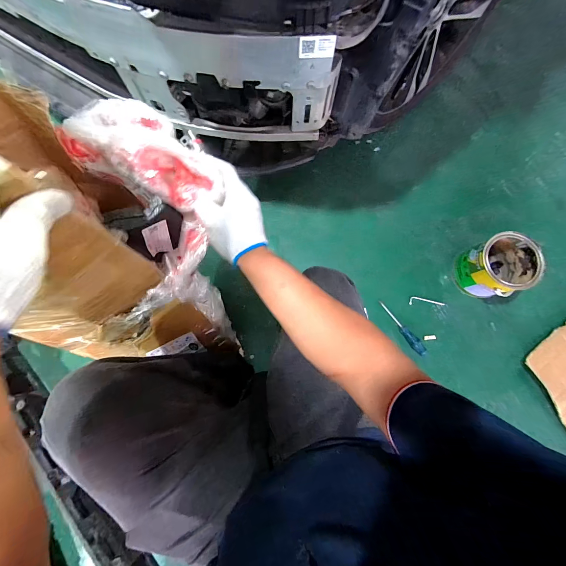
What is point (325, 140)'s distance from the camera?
767mm

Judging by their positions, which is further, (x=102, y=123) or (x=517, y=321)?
(x=517, y=321)

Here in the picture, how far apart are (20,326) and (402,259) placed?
97.4 centimetres

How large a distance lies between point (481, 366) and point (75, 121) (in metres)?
1.056

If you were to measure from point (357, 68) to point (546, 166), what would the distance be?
0.794m

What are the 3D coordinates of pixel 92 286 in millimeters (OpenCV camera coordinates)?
(-256, 4, 369)

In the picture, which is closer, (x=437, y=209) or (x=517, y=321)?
(x=517, y=321)

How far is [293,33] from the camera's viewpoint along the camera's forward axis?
43.1cm

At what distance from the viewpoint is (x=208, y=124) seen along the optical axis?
66.3 cm

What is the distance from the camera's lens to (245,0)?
0.398 meters

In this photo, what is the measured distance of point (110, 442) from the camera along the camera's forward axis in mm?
339

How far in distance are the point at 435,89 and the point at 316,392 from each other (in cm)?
109.7

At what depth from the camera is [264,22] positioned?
1.383ft

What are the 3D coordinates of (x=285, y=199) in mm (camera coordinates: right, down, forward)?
(10, -303, 994)

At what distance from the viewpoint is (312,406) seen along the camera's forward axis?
1.525 ft

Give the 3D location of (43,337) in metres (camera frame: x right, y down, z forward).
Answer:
(-0.374, 0.085, 0.430)

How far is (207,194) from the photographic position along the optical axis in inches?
15.29

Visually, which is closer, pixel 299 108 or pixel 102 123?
pixel 102 123

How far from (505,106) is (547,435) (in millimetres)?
1125

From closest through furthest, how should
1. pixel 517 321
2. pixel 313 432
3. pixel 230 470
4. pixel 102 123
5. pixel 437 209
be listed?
1. pixel 102 123
2. pixel 230 470
3. pixel 313 432
4. pixel 517 321
5. pixel 437 209

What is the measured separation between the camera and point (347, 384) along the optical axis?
0.361 metres

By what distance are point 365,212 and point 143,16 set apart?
2.555 ft

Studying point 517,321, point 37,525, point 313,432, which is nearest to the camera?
point 37,525
